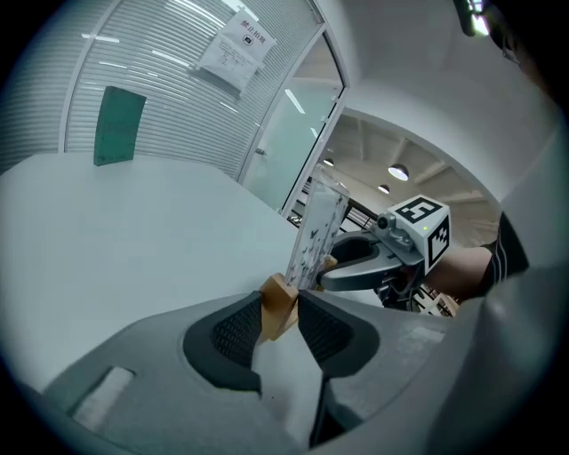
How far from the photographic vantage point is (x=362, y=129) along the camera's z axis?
3261 millimetres

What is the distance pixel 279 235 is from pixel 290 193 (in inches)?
63.40

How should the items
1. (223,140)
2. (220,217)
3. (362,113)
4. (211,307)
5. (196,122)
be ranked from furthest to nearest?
(362,113) → (223,140) → (196,122) → (220,217) → (211,307)

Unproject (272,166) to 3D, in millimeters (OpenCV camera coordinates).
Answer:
(-168, -911, 1948)

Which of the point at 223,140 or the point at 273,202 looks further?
the point at 273,202

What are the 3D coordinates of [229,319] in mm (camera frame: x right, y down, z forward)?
(-33, 58, 70)

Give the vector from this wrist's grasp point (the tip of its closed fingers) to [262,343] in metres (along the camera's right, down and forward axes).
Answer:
(-0.032, 0.080, 0.013)

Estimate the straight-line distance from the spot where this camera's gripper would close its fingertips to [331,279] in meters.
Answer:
0.05

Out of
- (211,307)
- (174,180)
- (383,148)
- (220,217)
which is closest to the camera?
(211,307)

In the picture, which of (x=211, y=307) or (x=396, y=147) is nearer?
(x=211, y=307)

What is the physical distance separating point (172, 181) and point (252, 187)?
1931 mm

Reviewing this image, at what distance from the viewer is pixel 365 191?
15.585 feet

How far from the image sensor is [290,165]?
1817 millimetres

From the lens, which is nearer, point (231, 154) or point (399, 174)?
point (231, 154)

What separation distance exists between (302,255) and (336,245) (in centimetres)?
12.2

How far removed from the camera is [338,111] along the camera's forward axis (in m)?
1.40

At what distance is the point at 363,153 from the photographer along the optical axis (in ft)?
14.05

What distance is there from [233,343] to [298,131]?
2119mm

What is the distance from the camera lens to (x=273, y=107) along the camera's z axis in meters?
0.82

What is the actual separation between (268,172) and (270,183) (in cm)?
17.8

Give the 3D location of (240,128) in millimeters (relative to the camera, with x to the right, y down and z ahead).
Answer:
(-292, -665, 772)

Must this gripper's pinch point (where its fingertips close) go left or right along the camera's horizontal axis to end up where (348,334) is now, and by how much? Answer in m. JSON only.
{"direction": "right", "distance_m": 0.028}

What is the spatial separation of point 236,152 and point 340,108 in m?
1.64

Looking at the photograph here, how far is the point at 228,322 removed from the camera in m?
0.07

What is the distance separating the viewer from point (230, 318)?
7.1cm

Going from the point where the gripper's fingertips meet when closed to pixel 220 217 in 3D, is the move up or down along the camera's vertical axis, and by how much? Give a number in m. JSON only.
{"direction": "up", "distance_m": 0.075}

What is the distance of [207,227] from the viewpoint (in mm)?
260
